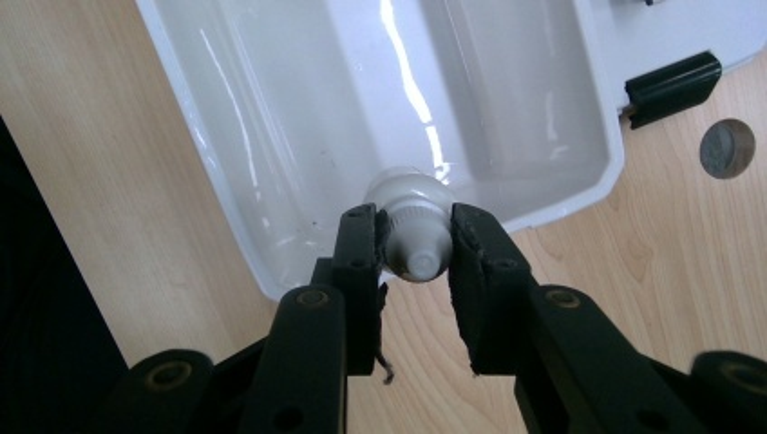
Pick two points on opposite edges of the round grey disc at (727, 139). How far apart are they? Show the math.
Actual span ≈ 4.9 cm
Endpoints: (727, 118), (727, 178)
Apparent span = 178 - 118 = 60 px
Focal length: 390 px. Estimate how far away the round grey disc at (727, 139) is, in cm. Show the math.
Distance from the camera = focal length * actual span / apparent span = 390 * 4.9 / 60 = 31.9 cm
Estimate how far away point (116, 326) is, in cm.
29.4
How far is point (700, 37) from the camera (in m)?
0.28
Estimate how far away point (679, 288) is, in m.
0.34
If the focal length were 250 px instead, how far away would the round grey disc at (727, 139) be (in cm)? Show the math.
Distance from the camera = focal length * actual span / apparent span = 250 * 4.9 / 60 = 20.4 cm
